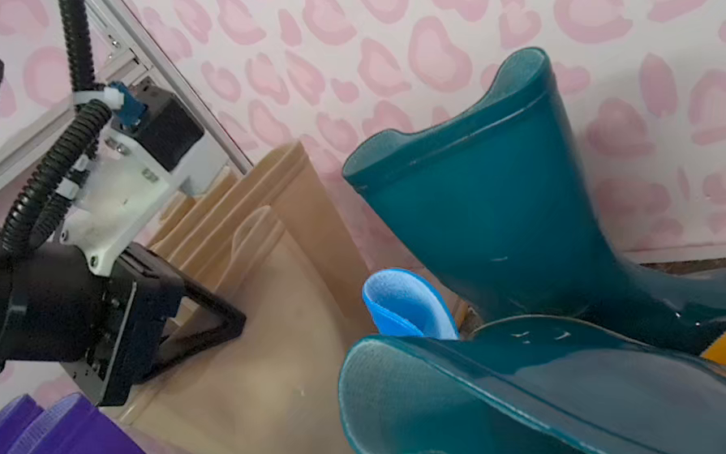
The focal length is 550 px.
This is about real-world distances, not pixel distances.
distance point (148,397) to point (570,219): 291mm
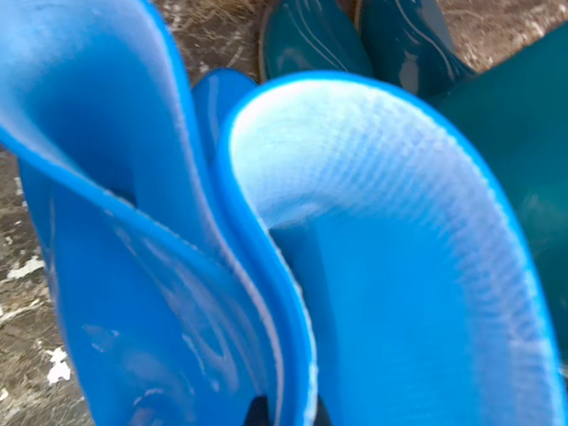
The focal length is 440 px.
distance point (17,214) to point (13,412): 127mm
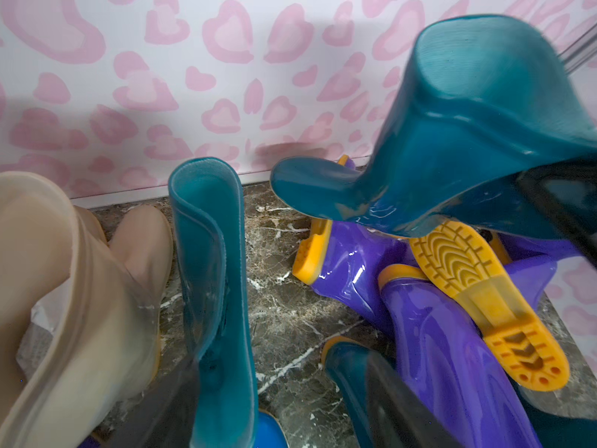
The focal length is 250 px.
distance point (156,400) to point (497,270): 395mm
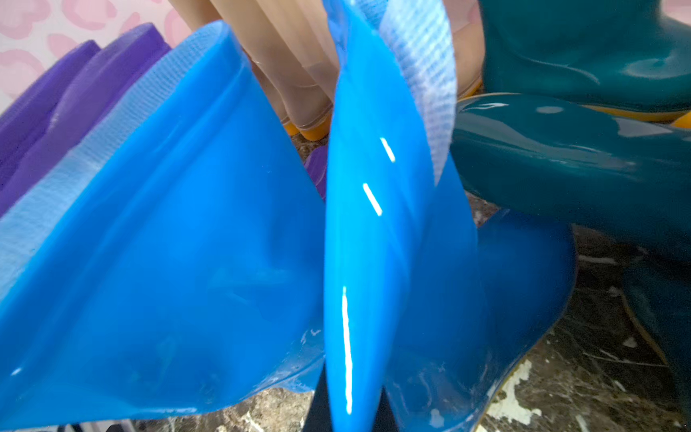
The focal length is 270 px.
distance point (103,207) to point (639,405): 349mm
